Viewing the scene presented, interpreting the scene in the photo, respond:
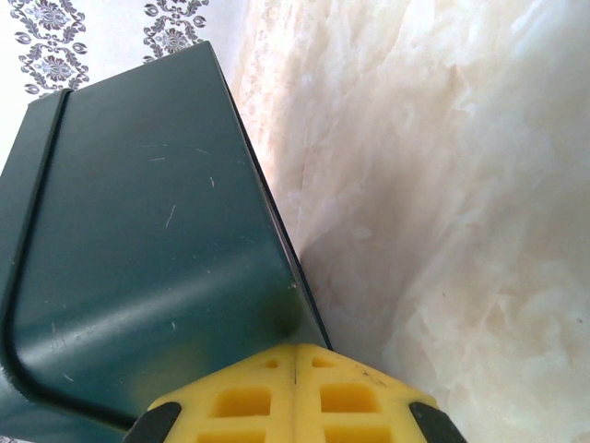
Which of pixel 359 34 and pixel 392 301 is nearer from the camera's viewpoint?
pixel 392 301

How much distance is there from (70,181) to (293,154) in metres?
0.198

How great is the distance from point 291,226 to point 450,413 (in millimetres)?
174

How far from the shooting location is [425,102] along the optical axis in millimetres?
156

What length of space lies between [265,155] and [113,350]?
28.7 centimetres

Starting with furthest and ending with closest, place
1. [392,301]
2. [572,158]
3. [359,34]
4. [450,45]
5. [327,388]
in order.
[359,34], [392,301], [450,45], [572,158], [327,388]

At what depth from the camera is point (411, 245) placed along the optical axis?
16.3 centimetres

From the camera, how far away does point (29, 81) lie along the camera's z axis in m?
0.439

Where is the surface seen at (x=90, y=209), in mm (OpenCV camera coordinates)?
(-52, -4, 91)

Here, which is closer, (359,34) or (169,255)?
(169,255)

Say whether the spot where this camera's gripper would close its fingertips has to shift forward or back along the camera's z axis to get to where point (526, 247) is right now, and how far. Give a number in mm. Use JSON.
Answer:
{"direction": "forward", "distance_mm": 22}

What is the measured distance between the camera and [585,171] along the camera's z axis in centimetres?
10.0

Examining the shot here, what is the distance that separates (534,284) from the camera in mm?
113

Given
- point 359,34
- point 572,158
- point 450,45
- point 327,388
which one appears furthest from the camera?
point 359,34

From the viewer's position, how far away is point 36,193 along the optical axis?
9.9cm

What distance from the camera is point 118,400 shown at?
84 mm

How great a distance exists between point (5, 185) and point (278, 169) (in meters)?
0.223

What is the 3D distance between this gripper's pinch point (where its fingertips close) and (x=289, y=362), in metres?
0.015

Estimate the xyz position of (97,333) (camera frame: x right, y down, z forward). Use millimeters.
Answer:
(-40, 22, 72)

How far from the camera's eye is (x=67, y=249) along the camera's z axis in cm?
8.4

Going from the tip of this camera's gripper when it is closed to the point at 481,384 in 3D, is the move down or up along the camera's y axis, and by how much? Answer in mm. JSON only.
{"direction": "down", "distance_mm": 22}

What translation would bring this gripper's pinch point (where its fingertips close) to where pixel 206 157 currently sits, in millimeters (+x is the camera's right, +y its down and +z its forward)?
(-23, -53, 0)

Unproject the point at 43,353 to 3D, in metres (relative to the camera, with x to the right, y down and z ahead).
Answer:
(-0.050, 0.026, 0.071)

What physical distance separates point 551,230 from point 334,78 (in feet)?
0.526

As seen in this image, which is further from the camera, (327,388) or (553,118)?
(553,118)

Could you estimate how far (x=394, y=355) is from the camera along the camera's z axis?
0.173 metres

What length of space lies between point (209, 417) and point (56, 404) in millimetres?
40
